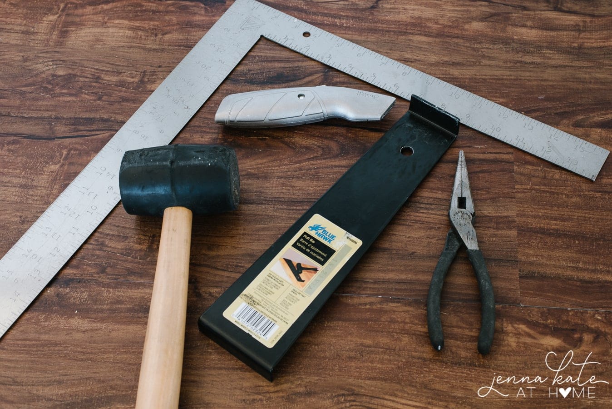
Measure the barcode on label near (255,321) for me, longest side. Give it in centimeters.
About 3.7 centimeters
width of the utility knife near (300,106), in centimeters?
About 3.5 centimeters
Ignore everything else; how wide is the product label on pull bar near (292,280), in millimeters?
About 49 millimeters
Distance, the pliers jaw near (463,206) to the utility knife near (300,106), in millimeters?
About 185 millimeters
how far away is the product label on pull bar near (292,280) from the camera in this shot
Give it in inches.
About 29.1 inches
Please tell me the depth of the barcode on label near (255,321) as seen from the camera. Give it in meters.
About 0.719 meters
